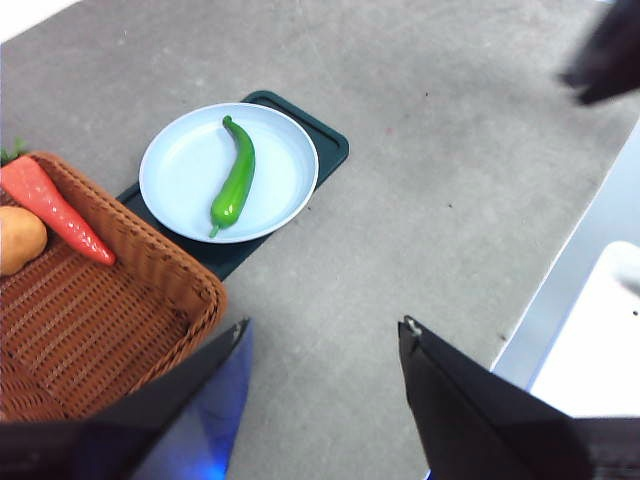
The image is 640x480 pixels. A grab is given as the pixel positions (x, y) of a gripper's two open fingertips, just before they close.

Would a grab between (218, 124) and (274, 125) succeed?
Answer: No

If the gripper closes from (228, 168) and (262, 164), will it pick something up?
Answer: Yes

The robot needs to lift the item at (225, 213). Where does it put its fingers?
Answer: [[220, 178], [265, 168]]

